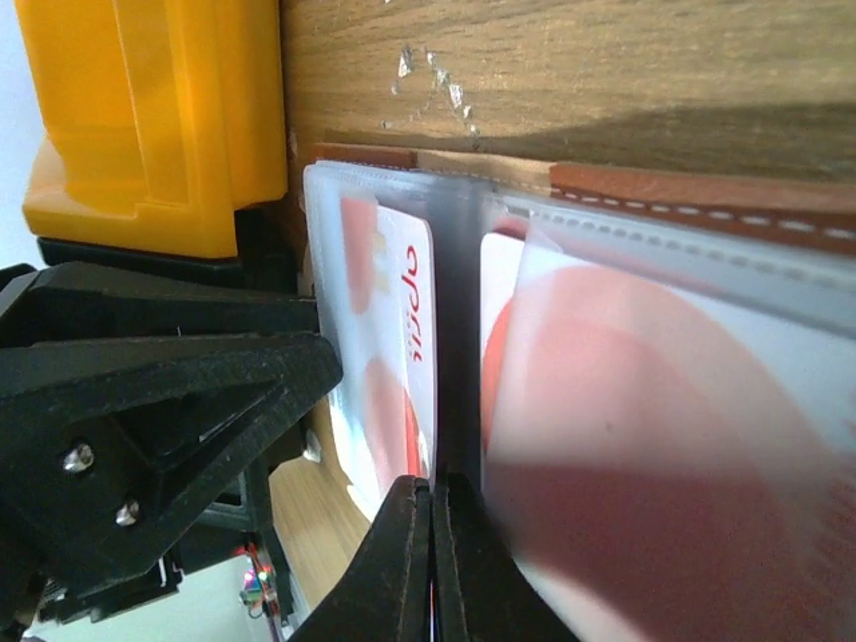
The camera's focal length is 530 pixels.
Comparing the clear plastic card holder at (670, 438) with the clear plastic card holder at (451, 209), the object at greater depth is the clear plastic card holder at (451, 209).
